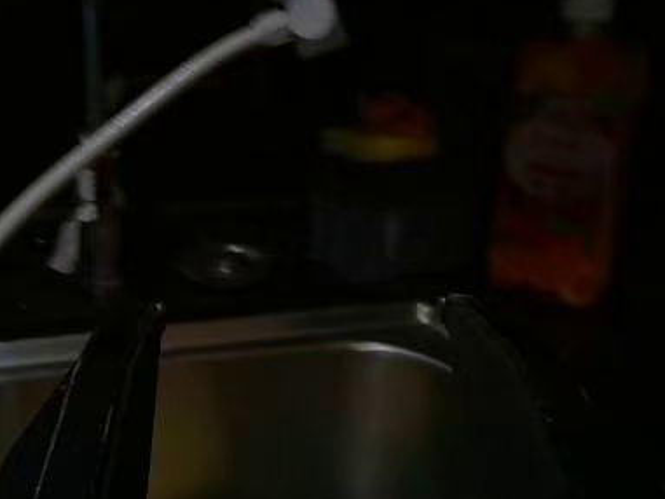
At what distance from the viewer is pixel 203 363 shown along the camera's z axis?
51.4 cm

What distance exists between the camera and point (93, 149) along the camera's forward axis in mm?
409

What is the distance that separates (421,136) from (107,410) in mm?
513

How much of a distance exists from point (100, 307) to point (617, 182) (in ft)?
1.29

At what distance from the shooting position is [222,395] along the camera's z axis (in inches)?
20.68

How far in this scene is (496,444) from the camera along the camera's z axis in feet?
0.29

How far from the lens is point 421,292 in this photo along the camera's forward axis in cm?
60.0

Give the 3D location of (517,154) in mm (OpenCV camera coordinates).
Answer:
(140, -74, 553)

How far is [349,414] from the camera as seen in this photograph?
0.55m

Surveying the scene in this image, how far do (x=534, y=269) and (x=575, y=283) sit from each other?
0.099 feet

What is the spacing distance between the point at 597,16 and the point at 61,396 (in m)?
0.52

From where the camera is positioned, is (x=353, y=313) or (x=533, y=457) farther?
(x=353, y=313)

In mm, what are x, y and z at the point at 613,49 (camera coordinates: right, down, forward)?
(195, -141, 509)

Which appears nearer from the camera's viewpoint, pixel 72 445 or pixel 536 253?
pixel 72 445

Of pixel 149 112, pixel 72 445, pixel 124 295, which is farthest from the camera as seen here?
pixel 124 295

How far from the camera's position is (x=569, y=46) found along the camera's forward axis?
51.8 centimetres

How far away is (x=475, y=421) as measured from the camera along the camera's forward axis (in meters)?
0.10

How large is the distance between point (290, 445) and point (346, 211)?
192mm

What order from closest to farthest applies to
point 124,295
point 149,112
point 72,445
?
point 72,445, point 149,112, point 124,295

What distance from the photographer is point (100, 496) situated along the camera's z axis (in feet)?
0.22

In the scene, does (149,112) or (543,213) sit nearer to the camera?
(149,112)

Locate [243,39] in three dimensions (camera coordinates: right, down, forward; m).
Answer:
(-0.054, -0.129, 0.419)

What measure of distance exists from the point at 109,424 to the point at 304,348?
468 mm
